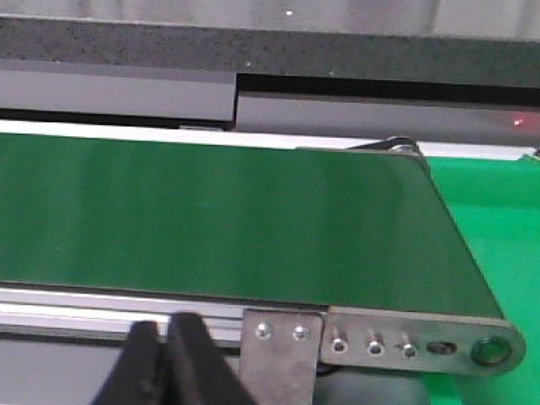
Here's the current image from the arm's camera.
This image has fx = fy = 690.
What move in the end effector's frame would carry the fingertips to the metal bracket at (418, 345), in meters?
Move the gripper 0.102 m right, 0.090 m down and 0.140 m forward.
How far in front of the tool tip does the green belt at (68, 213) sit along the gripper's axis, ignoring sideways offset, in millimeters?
Estimated 224 mm.
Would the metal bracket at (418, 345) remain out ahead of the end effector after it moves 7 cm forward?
yes
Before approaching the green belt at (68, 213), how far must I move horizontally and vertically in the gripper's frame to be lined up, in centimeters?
The sideways and vertical offset from the gripper's axis to the green belt at (68, 213) is 4.9 cm left and 6.6 cm down.
